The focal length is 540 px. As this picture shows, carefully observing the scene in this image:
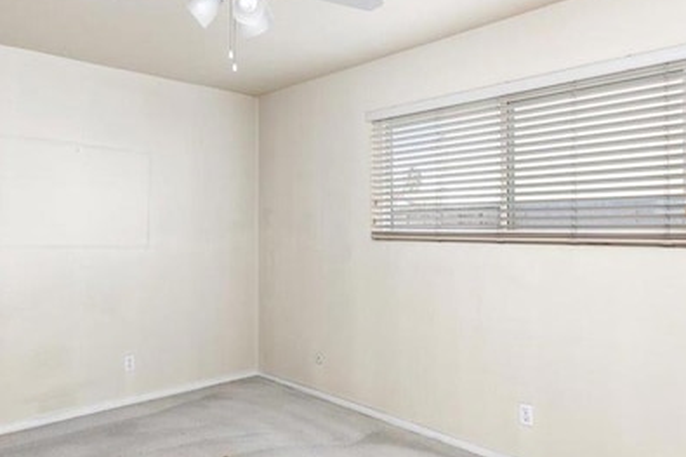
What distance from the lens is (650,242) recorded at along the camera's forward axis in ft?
8.70

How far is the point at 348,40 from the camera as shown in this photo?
11.0 ft

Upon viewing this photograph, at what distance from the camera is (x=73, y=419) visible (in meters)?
3.46

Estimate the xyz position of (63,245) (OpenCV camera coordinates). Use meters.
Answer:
(-1.95, 0.12, 3.50)

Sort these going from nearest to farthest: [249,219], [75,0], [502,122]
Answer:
[75,0], [502,122], [249,219]

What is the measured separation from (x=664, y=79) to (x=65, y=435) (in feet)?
12.5

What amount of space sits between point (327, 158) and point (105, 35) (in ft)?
5.83

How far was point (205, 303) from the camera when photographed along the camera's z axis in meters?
4.37

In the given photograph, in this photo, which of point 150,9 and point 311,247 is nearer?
point 150,9

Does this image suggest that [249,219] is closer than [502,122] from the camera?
No

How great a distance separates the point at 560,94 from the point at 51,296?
335 cm

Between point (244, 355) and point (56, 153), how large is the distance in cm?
229

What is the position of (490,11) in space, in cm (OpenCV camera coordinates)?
(77, -116, 300)

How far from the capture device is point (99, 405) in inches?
144

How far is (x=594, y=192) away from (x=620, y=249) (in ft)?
1.01

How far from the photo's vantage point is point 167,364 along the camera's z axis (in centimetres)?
409

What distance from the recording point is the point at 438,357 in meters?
3.41

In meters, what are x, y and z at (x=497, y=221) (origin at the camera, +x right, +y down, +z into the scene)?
(0.87, -0.04, 3.22)

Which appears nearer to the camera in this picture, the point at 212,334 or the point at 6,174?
the point at 6,174

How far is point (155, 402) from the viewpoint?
388 centimetres

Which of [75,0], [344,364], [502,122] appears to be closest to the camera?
[75,0]

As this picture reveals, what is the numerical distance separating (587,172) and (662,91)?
47 cm

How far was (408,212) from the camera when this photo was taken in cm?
364
